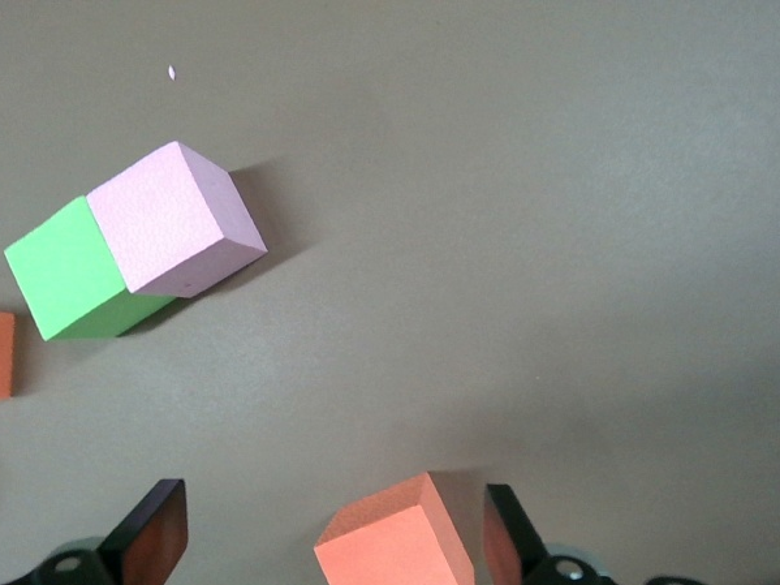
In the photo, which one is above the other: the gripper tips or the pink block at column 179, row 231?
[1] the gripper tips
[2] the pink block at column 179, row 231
[2] the pink block at column 179, row 231
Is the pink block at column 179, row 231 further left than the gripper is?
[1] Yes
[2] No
[1] Yes
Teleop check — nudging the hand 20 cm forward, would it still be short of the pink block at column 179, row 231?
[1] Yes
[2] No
[2] No
